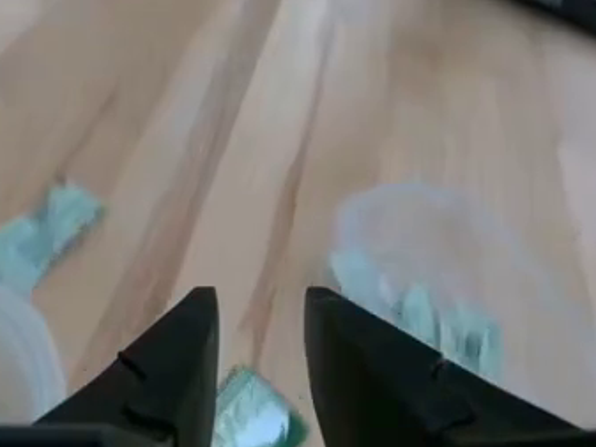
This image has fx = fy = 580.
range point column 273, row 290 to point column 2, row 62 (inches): 7.8
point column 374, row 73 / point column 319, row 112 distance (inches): 3.1
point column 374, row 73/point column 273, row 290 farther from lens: point column 374, row 73
